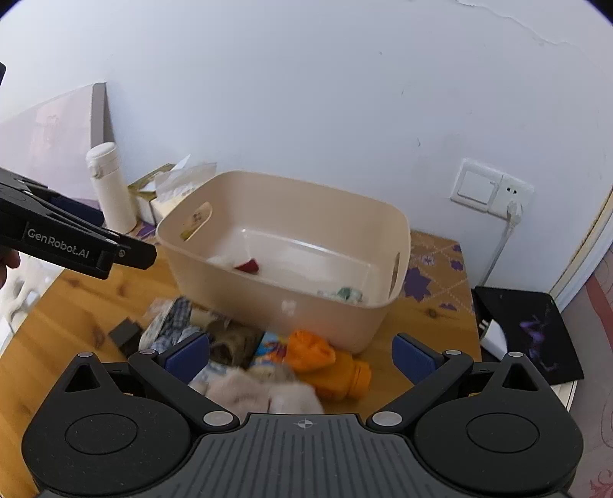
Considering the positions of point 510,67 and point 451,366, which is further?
point 510,67

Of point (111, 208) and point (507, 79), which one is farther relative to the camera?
point (111, 208)

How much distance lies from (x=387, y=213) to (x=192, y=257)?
0.265 meters

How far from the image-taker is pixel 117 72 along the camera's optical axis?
1.373ft

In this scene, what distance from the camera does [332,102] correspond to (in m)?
0.423

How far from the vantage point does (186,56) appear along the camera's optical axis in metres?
0.395

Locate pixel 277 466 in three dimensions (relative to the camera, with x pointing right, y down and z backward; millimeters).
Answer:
(-5, 37, -42)

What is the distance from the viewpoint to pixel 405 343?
0.366ft

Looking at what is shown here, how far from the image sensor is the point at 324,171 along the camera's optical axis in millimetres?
511

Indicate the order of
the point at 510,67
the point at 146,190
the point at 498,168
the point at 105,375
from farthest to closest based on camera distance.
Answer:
the point at 146,190 > the point at 498,168 > the point at 510,67 > the point at 105,375

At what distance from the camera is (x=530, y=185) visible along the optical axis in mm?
408

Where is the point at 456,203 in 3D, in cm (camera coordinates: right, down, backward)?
(28.7, -11.2, -48.5)

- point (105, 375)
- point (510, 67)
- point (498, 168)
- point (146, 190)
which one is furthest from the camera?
point (146, 190)

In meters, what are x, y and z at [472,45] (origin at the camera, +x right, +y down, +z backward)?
(0.260, -0.341, -0.291)

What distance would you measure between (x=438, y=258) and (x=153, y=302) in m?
0.485

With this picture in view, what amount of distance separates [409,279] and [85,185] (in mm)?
748

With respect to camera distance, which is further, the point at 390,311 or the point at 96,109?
the point at 96,109

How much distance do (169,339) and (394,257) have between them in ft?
0.982

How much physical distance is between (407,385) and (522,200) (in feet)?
1.374

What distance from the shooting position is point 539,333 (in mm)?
431

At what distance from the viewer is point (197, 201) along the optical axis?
38.5cm

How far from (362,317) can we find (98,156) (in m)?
0.470

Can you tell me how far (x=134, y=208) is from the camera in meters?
0.487
